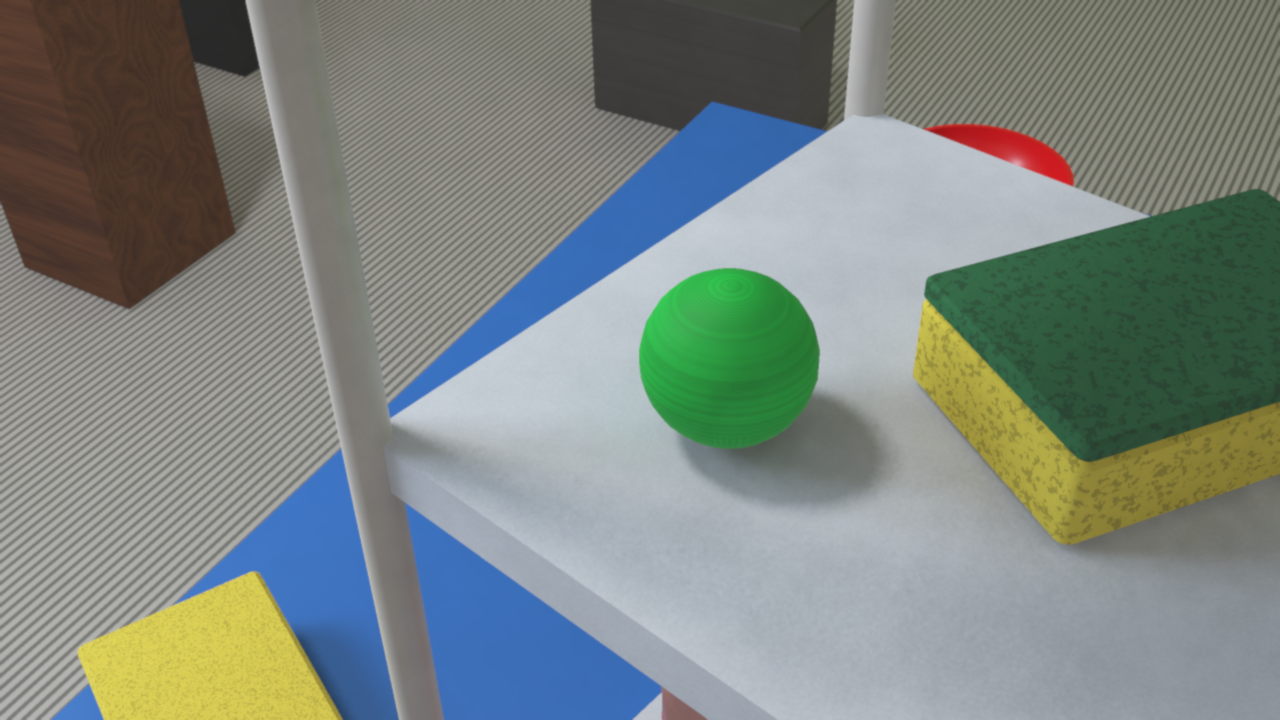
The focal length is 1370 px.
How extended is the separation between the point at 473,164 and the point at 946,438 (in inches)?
73.61

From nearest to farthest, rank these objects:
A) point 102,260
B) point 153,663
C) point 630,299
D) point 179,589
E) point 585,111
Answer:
point 630,299 → point 153,663 → point 179,589 → point 102,260 → point 585,111

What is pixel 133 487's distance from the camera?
5.255ft

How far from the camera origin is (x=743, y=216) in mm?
411

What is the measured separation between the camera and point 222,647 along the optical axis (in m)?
0.53

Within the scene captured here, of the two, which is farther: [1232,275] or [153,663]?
[153,663]

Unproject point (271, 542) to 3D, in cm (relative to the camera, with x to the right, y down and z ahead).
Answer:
(-16.7, 8.3, 62.2)

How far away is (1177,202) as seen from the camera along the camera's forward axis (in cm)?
202.6

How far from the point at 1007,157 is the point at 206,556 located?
1.04 metres

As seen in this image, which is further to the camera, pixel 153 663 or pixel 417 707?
pixel 153 663

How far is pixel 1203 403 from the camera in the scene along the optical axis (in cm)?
29.4

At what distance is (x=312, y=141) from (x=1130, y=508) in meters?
0.19

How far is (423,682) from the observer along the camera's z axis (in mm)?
393

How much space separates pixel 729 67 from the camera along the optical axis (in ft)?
6.85

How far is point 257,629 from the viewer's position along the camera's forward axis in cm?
53.6

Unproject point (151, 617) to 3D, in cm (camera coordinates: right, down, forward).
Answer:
(-19.3, 10.2, 54.2)

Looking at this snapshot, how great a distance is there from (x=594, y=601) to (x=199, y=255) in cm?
177.2
